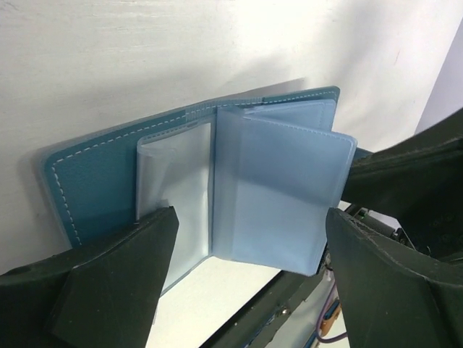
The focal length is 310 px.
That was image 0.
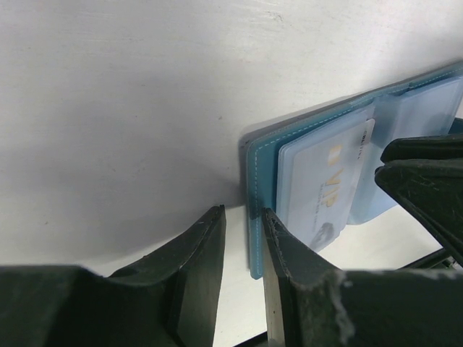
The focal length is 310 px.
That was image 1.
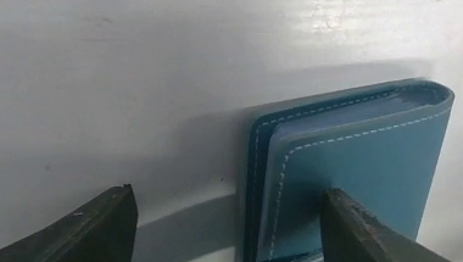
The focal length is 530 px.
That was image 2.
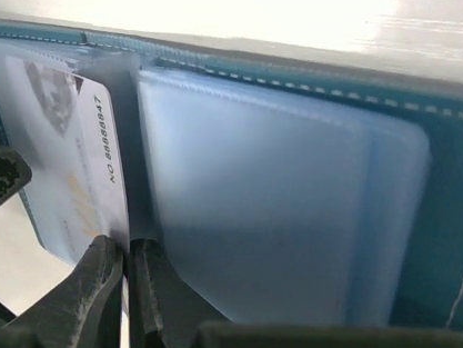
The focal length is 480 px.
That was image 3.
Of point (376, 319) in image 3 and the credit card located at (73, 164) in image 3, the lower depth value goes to point (376, 319) in image 3.
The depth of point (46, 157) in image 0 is 10.4 centimetres.
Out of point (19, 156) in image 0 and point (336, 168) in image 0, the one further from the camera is point (336, 168) in image 0.
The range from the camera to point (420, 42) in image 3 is 8.7 centimetres.
